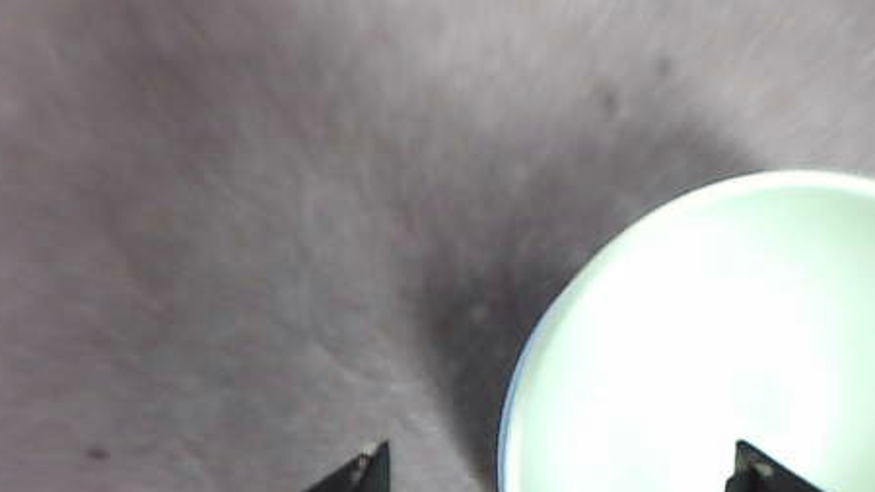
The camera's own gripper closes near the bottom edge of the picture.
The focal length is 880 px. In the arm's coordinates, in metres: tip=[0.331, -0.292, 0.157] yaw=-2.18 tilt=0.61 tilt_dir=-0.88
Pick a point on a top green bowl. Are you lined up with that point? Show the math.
Top green bowl: pixel (821, 317)
Where the gripper would land, going straight down: (496, 483)
Gap right in the image: about 0.103 m
Gap up in the image: about 0.050 m
Image right, in the arm's axes = (cos(yaw), sin(yaw)) = (cos(-2.18), sin(-2.18)) = (-0.572, -0.820)
Image up, in the arm's axes = (-sin(yaw), cos(yaw)) = (0.820, -0.572)
Move = gap right * image right + gap up * image up = 0.103 * (-0.572, -0.820) + 0.050 * (0.820, -0.572) = (-0.018, -0.113) m
New position = tip + move = (0.331, -0.292) + (-0.018, -0.113) = (0.313, -0.405) m
Distance to move = sqrt((-0.018)^2 + (-0.113)^2) = 0.114 m
Lined up (within 0.02 m)? 0.114 >= 0.02, so no
